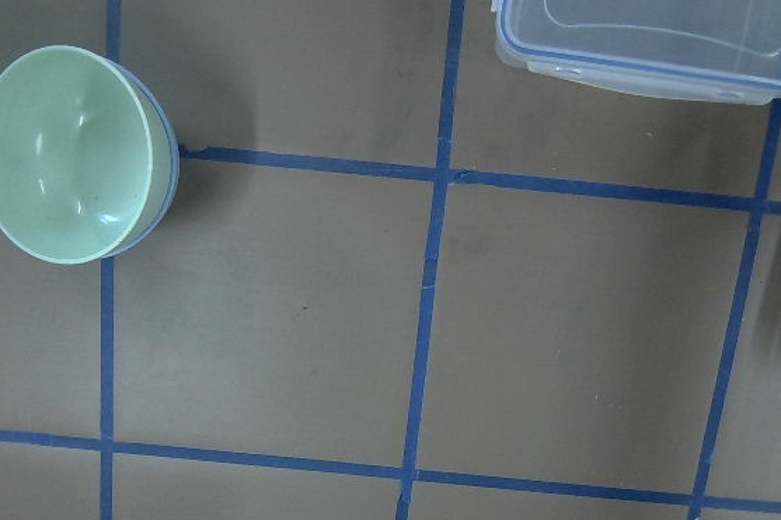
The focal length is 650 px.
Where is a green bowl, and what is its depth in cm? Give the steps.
Position in the image: (75, 142)
Opposite edges: (0, 227), (142, 85)
Size in the image = sqrt((142 - 0)^2 + (227 - 85)^2) = 201 px
Actual size: about 13.7 cm
Depth = focal length * actual size / size in the image = 650 * 13.7 / 201 = 44.3 cm
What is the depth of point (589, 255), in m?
0.494
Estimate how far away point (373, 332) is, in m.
0.508
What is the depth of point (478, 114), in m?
0.475
